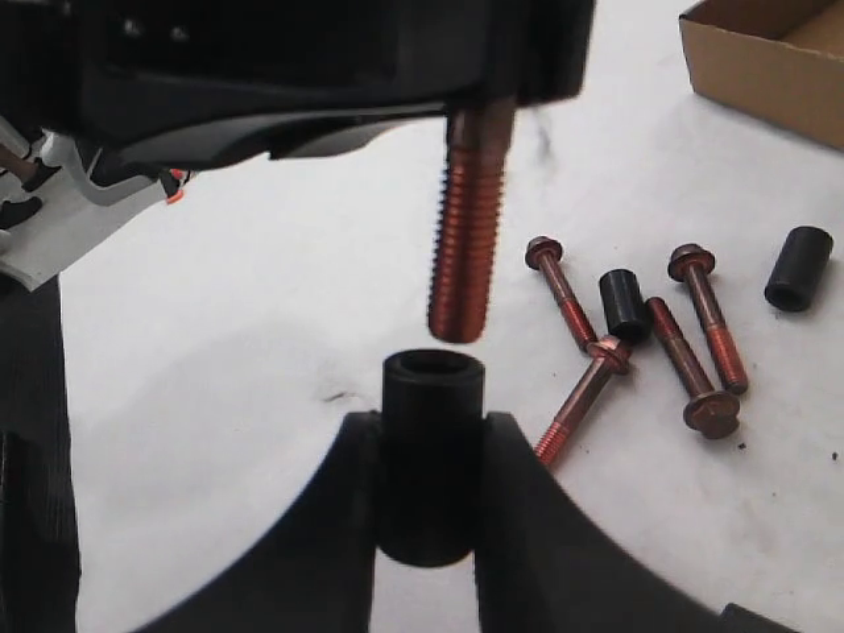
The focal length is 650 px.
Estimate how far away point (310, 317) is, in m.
0.407
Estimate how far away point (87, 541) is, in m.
0.356
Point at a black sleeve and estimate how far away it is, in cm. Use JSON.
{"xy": [433, 394], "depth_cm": 10.7}
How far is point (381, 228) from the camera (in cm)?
44.0
